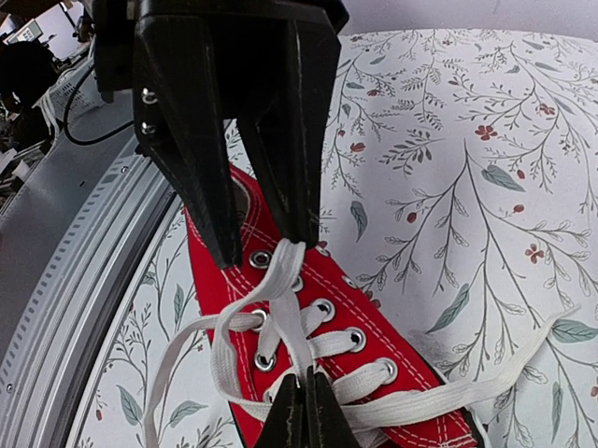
Need to know if the point at (x=357, y=113) is further from the camera than the point at (x=448, y=39). True or false? false
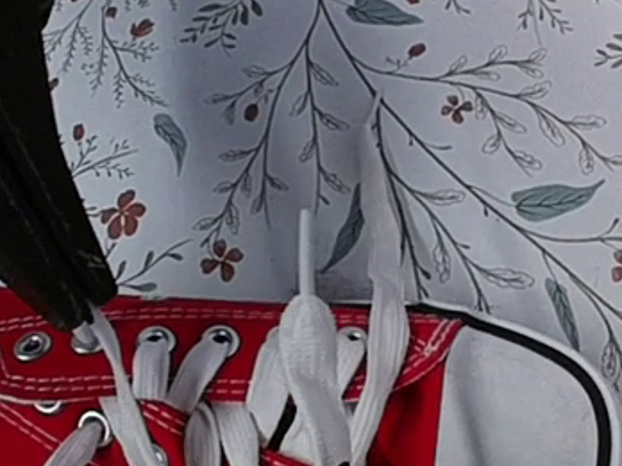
Need to know if the point at (x=535, y=81) is further from the camera than the point at (x=401, y=386). True or false? true
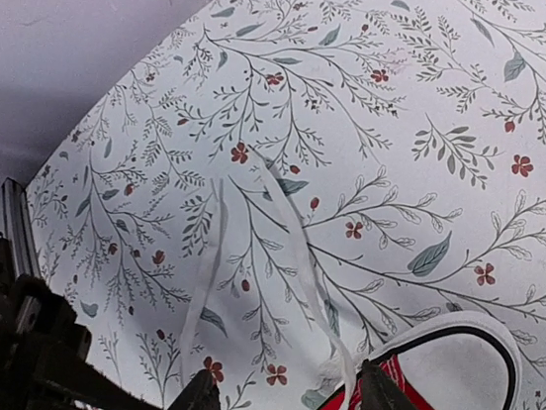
Need to know if the point at (x=446, y=398) is further from the camera than the point at (x=89, y=356). True or false? false
